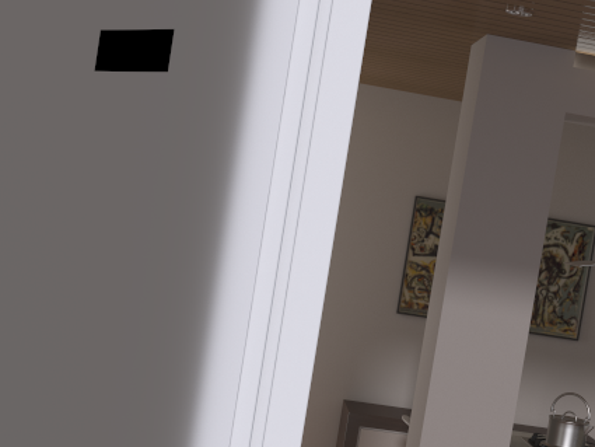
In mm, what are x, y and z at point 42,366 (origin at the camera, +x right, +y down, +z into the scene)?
(-377, 214, 1896)

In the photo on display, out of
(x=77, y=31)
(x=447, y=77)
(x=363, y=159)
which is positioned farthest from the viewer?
(x=363, y=159)

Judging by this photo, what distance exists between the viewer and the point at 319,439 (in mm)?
8334

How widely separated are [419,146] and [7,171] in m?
6.55

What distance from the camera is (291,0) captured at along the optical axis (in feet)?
6.23

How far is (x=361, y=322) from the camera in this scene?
8.32 m

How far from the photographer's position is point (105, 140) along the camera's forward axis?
1893 mm

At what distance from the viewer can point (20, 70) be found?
1887 millimetres

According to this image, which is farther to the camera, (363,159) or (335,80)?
(363,159)

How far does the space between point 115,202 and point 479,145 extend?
365cm

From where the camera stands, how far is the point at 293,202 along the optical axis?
1.93 m

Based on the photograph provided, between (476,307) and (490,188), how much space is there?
525 millimetres

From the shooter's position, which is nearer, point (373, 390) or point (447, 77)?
point (447, 77)

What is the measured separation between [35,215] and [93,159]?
0.39 ft

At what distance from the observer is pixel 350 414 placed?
7792 millimetres

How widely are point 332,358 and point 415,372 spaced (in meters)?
0.57

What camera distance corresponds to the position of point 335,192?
194 centimetres

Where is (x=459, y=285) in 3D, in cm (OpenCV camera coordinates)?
(71, 27, 538)

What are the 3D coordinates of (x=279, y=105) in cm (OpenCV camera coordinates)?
(-3, -18, 190)

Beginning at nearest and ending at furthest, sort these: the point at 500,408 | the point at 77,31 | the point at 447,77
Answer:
the point at 77,31
the point at 500,408
the point at 447,77

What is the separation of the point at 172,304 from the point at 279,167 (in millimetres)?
262

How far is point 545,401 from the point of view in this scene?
8.38 metres
